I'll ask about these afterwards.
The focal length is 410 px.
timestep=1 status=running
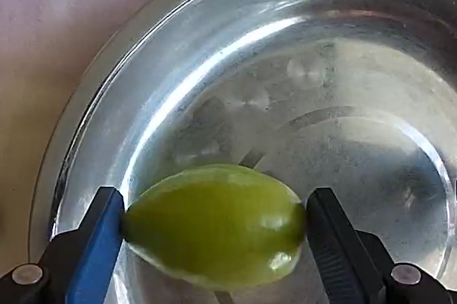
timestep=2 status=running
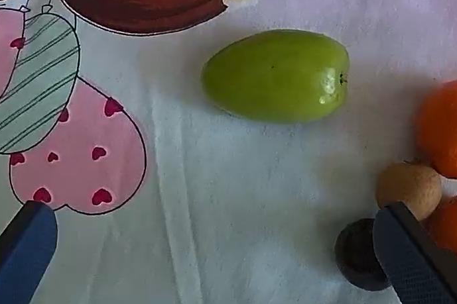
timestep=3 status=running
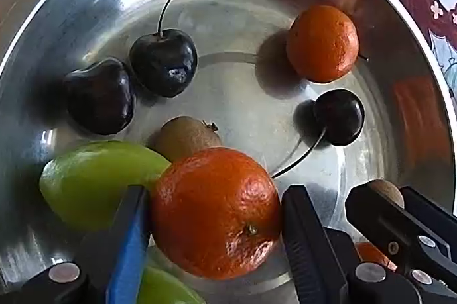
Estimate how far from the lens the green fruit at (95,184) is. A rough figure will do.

About 0.13m.

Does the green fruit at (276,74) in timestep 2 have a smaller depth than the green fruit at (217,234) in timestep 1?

No.

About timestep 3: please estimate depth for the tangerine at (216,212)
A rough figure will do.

About 0.10m.

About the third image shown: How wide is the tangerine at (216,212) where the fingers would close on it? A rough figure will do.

About 0.04m.

